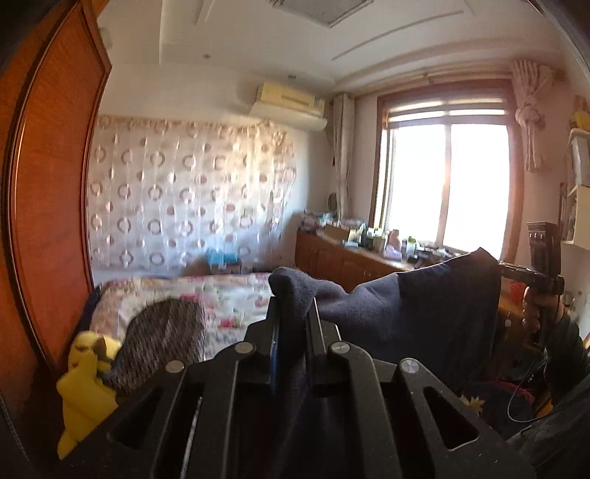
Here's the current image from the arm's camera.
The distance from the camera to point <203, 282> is 146.8cm.
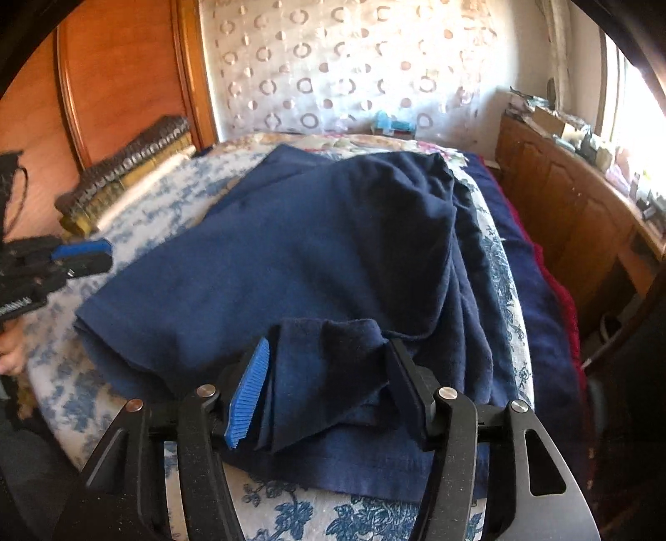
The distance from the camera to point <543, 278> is 50.0cm.
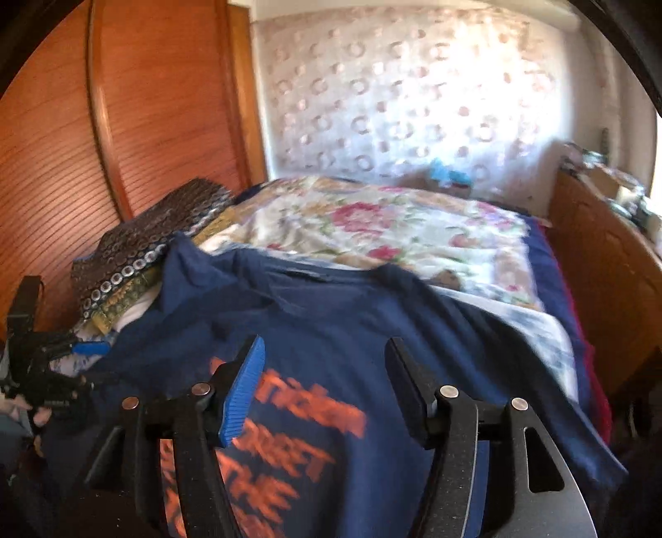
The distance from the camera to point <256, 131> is 194.1cm.
